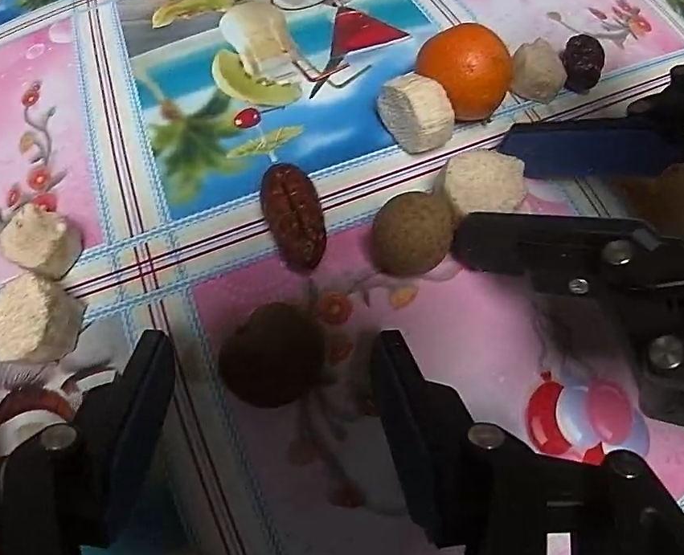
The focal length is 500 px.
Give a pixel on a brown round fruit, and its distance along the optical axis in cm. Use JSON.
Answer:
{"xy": [271, 365], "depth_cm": 12.6}

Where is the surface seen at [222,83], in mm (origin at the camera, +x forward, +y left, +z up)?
(167, 43, 70)

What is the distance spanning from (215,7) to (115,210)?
0.340 ft

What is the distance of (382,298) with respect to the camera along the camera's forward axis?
138 mm

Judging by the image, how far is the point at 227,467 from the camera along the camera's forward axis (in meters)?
0.118

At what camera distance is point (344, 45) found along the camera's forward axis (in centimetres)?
17.6

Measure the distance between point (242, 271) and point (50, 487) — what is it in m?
0.086

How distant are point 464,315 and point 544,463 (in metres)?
0.062

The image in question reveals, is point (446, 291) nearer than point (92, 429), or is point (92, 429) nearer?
point (92, 429)

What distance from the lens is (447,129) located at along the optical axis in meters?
0.146

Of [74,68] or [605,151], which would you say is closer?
[605,151]

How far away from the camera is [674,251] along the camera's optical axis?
8.7cm

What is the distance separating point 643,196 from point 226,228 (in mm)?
147

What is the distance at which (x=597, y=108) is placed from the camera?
0.563 feet

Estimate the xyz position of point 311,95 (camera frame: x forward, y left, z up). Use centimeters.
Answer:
(16.6, 1.0, 6.4)

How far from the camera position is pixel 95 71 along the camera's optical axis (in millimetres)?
167

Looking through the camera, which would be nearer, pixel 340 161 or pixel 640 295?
pixel 640 295

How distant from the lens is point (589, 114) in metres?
0.170
